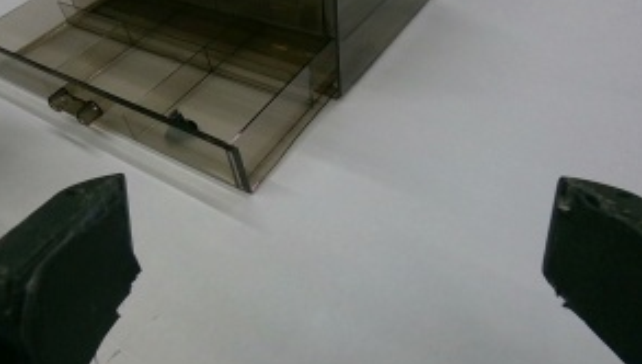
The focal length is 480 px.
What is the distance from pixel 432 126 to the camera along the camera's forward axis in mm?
243

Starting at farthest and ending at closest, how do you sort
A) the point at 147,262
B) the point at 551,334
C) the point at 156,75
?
1. the point at 156,75
2. the point at 147,262
3. the point at 551,334

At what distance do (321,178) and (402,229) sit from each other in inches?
1.79

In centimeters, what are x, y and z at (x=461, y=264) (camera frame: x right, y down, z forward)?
(5.4, 3.2, 19.0)

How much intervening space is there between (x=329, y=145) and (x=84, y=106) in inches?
5.10

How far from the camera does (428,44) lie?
29.2 cm

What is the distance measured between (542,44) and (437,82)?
0.07 meters

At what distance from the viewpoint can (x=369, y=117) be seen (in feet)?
0.82

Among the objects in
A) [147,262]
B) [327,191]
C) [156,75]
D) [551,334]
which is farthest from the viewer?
[156,75]

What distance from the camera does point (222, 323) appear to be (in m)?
0.18

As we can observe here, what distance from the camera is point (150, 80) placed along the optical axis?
287 mm

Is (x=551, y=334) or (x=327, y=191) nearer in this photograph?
(x=551, y=334)

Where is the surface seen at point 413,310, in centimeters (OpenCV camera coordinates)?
(3.3, 4.7, 17.8)

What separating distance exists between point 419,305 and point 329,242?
0.144ft

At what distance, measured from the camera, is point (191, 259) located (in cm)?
19.8

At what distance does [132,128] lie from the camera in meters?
0.24

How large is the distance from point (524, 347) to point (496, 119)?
0.12 meters

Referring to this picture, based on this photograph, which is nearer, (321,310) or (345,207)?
(321,310)

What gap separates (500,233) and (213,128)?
0.491 feet

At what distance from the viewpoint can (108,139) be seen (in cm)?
25.2

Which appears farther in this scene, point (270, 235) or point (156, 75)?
point (156, 75)

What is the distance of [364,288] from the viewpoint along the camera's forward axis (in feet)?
0.61

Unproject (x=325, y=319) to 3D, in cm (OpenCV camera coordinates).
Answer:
(0.1, 5.0, 17.8)
